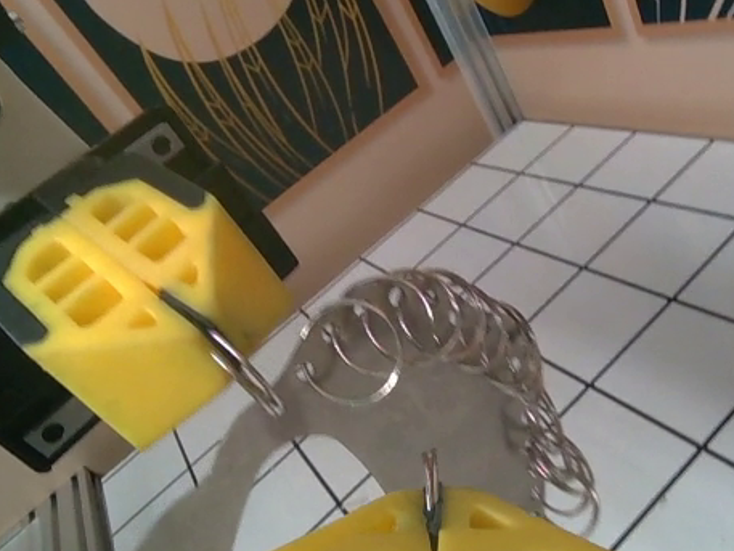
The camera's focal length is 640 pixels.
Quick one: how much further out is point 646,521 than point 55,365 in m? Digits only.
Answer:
0.237
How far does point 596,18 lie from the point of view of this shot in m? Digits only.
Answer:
0.669
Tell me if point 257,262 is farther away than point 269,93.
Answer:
No.
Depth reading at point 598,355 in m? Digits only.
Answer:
0.485
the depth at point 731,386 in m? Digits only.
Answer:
0.403
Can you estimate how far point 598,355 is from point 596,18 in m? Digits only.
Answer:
0.393
